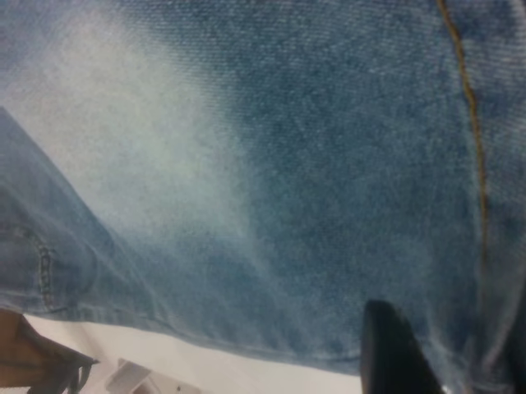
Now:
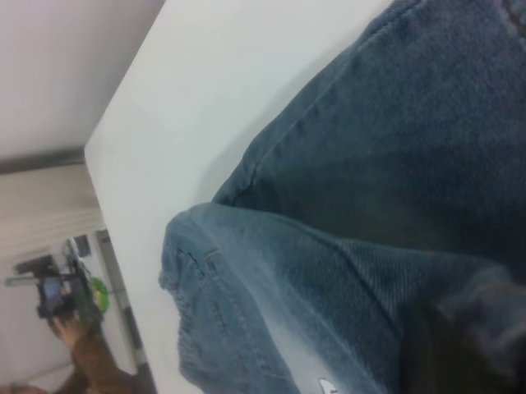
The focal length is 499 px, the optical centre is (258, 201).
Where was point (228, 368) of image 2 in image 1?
out of view
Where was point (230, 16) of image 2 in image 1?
out of view
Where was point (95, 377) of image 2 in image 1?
out of view
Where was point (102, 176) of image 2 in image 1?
out of view
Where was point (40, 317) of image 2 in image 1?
out of view
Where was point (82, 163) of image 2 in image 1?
out of view
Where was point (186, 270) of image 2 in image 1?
out of view
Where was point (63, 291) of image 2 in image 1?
out of view
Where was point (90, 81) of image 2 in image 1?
out of view
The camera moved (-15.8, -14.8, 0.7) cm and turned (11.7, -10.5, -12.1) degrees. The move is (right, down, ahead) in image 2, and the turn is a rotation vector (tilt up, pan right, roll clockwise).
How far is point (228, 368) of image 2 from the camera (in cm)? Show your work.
Same point in image 1: out of view, so can't triangulate
Estimated depth ≈ 46.7 cm
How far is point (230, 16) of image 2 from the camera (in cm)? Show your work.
Same point in image 1: out of view, so can't triangulate
Estimated depth ≈ 35.3 cm
